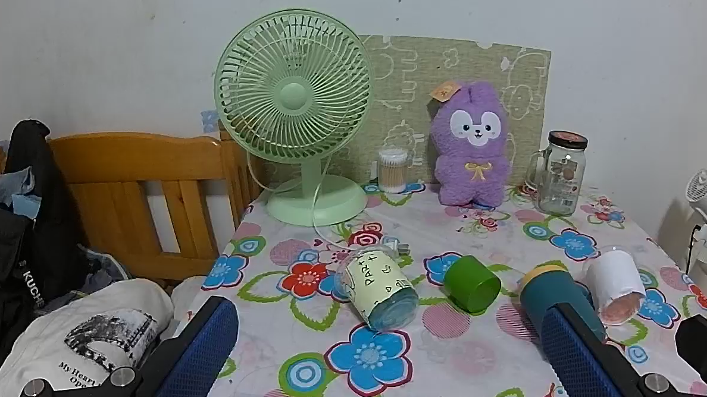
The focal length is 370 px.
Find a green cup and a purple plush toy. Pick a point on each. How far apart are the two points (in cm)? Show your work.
Green cup: pixel (471, 285), depth ~ 38.1 cm
Purple plush toy: pixel (471, 127), depth ~ 61.0 cm
Offset in the image plane ~ 22.1 cm
Depth offset = 61.0 - 38.1 = 22.9 cm
Total distance = sqrt(offset in the image plane**2 + depth offset**2) = sqrt(22.1**2 + 22.9**2) = 31.8 cm
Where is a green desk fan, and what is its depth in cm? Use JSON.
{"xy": [292, 79], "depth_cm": 43.5}
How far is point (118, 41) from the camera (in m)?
0.569
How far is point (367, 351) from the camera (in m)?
0.343
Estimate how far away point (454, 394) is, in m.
0.294
